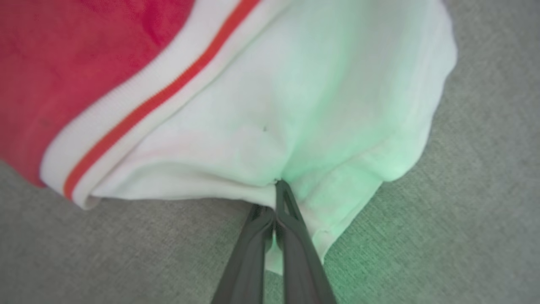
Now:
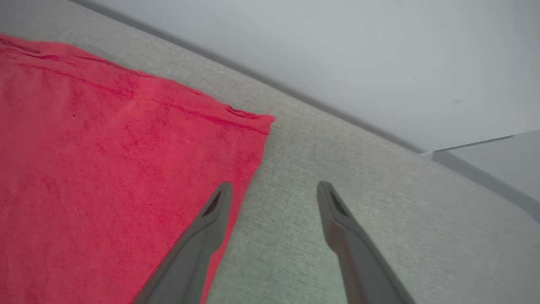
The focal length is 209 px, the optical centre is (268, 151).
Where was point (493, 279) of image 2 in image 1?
out of view
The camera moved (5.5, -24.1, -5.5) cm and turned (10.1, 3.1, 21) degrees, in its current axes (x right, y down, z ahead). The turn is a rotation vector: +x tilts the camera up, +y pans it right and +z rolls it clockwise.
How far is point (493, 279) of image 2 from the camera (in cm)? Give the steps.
Same point in image 1: out of view, so can't triangulate
Depth ≈ 21.1 cm
